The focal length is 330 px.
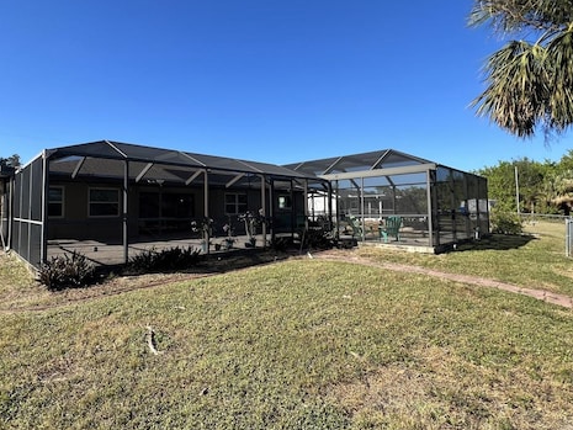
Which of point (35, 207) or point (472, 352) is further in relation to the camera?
point (35, 207)

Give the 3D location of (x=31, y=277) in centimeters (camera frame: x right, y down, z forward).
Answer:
(-555, 137, 670)

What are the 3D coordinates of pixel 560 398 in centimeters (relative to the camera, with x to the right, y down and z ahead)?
(227, 153, 322)

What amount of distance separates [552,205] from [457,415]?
35.1m

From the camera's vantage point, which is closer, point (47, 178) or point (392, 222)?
point (47, 178)

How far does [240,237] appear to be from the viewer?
1517 cm

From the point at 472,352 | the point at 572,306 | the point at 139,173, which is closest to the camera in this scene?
the point at 472,352

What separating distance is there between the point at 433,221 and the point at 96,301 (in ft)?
31.9

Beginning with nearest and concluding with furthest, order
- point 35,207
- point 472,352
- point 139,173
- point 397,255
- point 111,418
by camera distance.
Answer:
point 111,418 < point 472,352 < point 35,207 < point 397,255 < point 139,173

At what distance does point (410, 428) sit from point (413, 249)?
9.18 meters

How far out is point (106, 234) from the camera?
44.8ft

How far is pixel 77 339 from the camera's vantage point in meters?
3.85

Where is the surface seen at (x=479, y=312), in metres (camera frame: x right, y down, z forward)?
(2.79, 1.41, 5.39)

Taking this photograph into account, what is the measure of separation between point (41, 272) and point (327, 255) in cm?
764

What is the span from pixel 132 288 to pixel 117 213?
29.3 feet

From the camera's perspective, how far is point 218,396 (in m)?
2.89

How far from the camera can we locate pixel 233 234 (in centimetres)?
1644

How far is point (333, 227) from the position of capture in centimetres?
1378

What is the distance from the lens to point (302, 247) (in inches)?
469

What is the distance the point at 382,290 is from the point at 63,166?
1131 centimetres

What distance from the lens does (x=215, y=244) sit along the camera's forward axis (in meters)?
11.0

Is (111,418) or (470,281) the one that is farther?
(470,281)

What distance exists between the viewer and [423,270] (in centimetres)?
844
